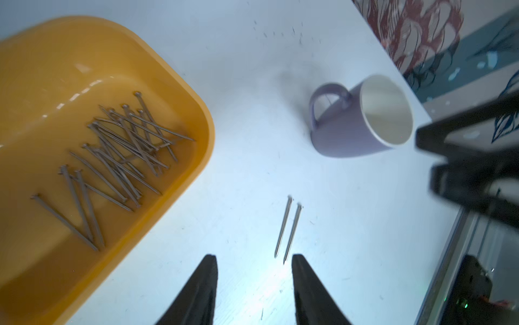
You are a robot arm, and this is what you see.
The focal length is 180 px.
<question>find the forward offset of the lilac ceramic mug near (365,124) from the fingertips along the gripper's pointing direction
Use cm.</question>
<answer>About 11.9 cm, forward only.</answer>
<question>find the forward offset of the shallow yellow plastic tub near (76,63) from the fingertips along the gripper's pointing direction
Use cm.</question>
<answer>About 13.0 cm, forward only.</answer>
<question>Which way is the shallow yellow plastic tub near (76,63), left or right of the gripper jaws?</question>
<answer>Going by the photo, left.</answer>
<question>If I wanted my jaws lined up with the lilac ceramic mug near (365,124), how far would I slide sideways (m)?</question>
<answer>Estimate: 0.111 m right.</answer>
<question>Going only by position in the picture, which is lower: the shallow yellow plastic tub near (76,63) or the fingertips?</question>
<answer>The fingertips are lower in the picture.</answer>
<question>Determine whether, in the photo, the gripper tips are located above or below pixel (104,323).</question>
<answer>The gripper tips appear above pixel (104,323) in the photo.</answer>
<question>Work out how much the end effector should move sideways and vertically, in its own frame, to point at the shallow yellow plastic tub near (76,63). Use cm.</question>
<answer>Shift 17.2 cm left and 8.6 cm up.</answer>
